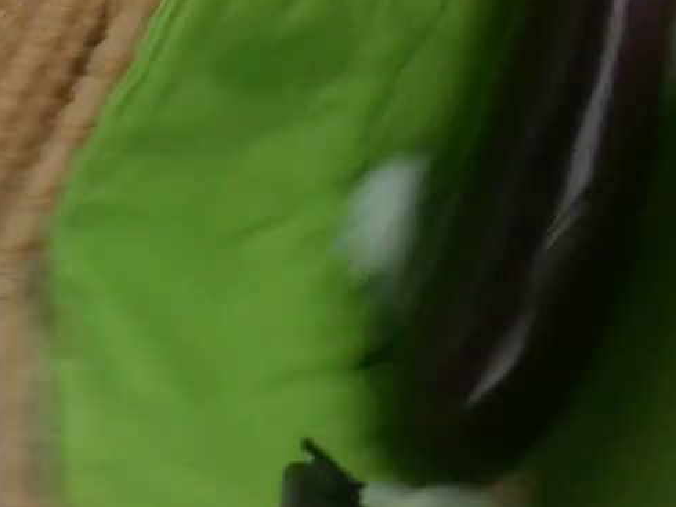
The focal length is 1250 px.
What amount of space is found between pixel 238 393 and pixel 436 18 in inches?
4.03

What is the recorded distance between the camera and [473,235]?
287mm

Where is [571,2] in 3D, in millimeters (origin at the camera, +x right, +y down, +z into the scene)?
(49, -53, 275)

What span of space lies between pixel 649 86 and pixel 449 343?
0.228ft

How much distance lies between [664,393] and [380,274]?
3.38 inches

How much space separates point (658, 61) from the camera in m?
0.274

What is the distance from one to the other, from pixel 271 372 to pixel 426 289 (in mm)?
42

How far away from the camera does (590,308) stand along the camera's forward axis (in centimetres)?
28.1

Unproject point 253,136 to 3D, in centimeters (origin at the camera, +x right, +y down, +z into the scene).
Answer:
(-2.0, -2.8, 29.2)

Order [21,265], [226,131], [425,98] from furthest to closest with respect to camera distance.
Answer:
[425,98], [226,131], [21,265]

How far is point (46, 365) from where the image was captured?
0.252 m

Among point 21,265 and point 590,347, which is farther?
point 590,347

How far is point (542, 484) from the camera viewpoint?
27.7 cm

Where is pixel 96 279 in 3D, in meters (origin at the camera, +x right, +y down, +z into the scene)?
(-0.052, 0.006, 0.264)

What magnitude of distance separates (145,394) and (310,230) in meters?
0.066

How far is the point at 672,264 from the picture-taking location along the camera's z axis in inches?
10.53

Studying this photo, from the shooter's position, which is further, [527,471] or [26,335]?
[527,471]

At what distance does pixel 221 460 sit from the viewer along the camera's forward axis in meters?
0.282

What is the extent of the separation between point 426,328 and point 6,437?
0.100m

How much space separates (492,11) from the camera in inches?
11.95

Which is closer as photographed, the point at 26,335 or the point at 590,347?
the point at 26,335

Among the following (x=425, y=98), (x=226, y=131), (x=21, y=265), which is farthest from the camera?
(x=425, y=98)

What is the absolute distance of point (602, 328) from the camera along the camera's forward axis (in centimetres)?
28.3
